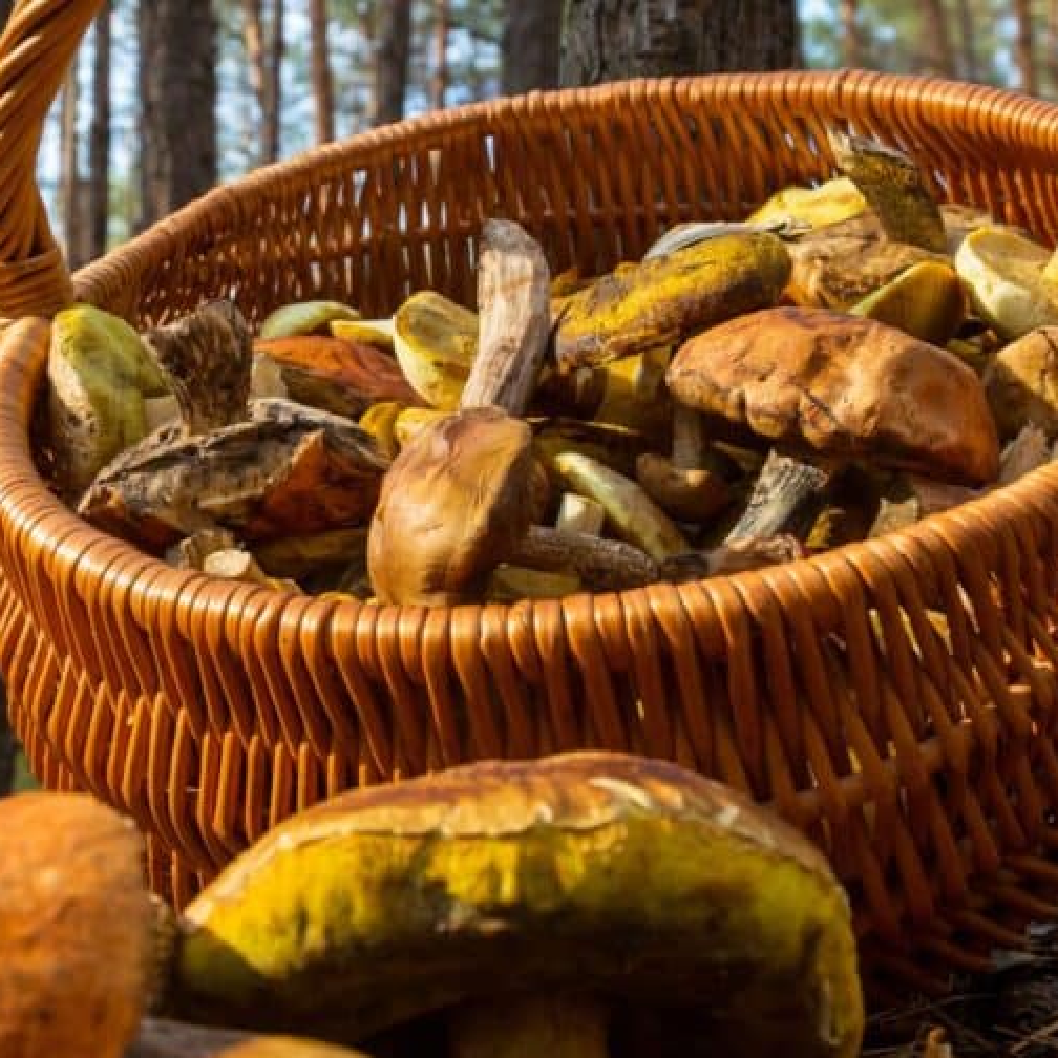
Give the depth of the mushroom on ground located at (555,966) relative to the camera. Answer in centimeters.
39.4 centimeters from the camera.
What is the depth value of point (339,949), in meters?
I'd say 0.385 meters.
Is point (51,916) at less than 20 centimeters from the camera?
nope
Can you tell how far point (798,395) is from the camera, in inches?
22.9 inches.
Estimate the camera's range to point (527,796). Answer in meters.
Somewhere near 0.381 meters.
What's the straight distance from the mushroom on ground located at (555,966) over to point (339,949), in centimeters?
Best guess: 4.1 centimeters.
